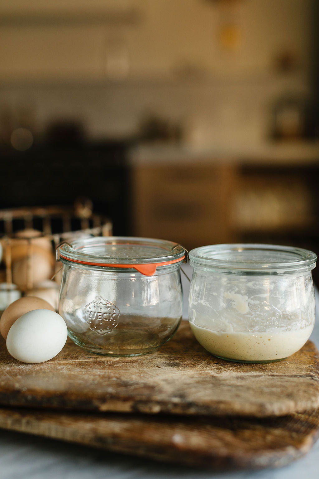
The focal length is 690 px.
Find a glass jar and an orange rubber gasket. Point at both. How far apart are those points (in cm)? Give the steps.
Glass jar: at (121, 293), depth ≈ 58.4 cm
Orange rubber gasket: at (138, 267), depth ≈ 57.0 cm
Offset across the image ≈ 2.7 cm
Depth offset = 58.4 − 57.0 = 1.4 cm
Straight-line distance = √(offset across the image² + depth offset²) = √(2.7² + 1.4²) = 3.0 cm
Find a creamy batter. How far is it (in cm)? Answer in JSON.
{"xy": [253, 343], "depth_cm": 56.8}
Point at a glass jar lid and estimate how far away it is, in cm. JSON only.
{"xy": [122, 252], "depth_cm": 63.1}
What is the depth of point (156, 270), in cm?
58.7
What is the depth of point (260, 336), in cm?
56.5
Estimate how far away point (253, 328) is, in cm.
56.6
